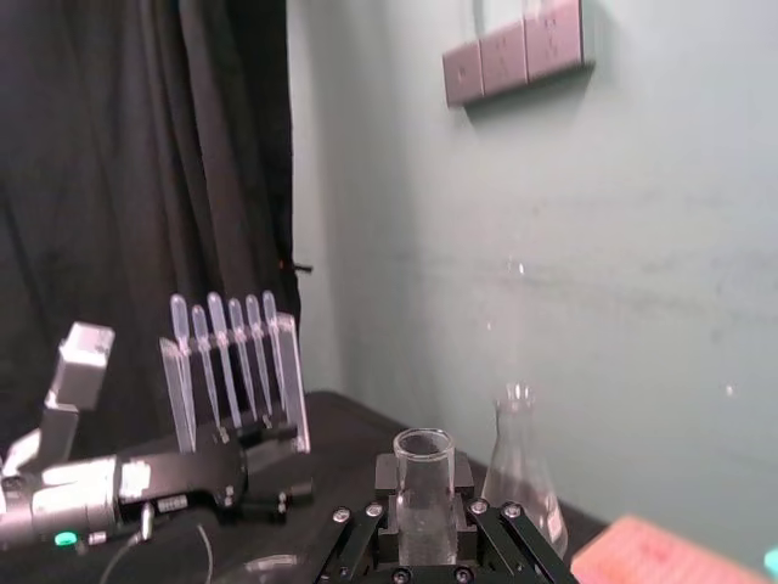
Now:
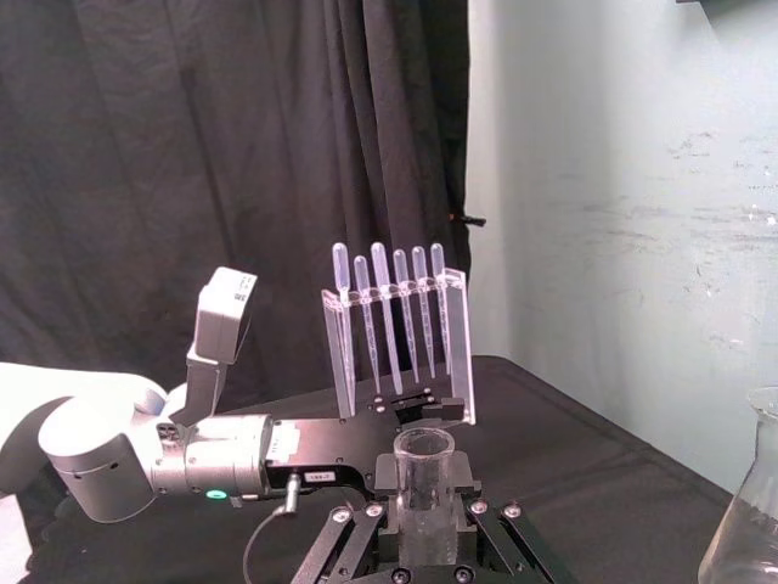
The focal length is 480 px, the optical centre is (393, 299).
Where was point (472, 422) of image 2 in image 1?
[307, 451]
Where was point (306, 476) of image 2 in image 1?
[160, 506]
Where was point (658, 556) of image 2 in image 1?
hidden
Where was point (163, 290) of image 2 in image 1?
out of view
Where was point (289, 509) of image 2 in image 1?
[146, 536]
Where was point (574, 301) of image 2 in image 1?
[393, 336]
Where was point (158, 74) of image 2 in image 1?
out of view
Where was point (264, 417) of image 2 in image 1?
[113, 458]
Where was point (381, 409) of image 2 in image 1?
[225, 439]
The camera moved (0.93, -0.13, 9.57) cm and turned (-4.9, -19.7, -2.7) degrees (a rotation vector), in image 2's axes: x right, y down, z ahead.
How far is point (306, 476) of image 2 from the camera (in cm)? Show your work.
In image 1: (160, 506)
Lens distortion: small
Corrected for the turn = (160, 506) rotated by (4.9, 19.7, 2.7) degrees = (338, 435)
Disparity in y = 435 - 476 = -41 px
Pixels from centre = 435 - 299 = 136 px
Depth = (focal length * move down - pixels from centre * move ahead) / disparity = (480 * (-0.13) - 136 * 9.57) / (-41) = (-62.4 - 1301.52) / (-41) = -1363.92 / (-41) = 33.3 cm
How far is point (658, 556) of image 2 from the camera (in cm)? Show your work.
In image 1: hidden, so can't triangulate
Depth by eye ~ 37.2 cm
